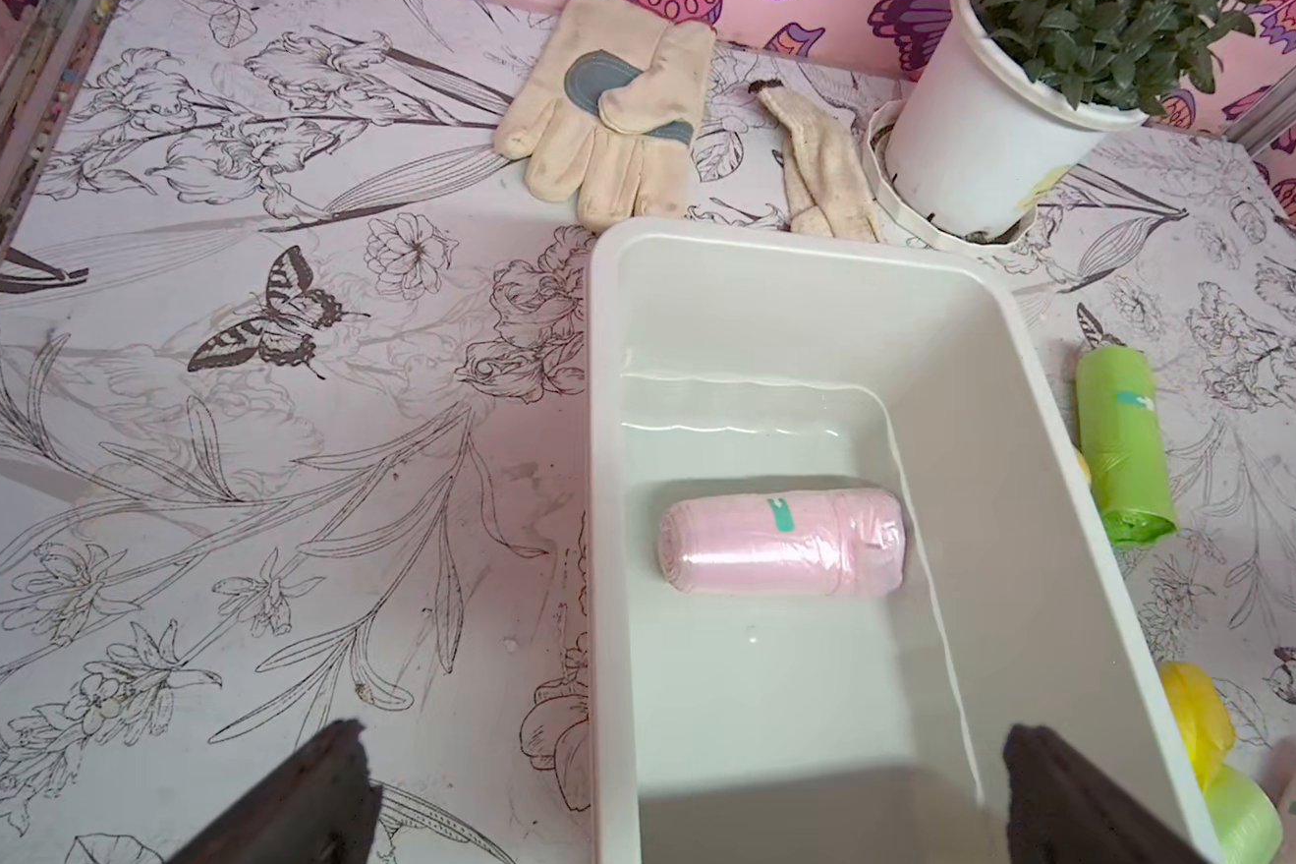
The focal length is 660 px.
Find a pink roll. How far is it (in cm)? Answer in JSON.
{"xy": [793, 543], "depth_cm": 34.9}
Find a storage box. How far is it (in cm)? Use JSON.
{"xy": [799, 727], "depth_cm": 34.8}
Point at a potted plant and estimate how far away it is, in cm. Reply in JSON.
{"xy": [1088, 19], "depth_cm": 40.3}
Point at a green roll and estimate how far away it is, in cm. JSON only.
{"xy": [1120, 436], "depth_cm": 45.0}
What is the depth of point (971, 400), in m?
0.339
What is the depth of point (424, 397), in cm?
37.5
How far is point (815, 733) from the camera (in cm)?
34.8
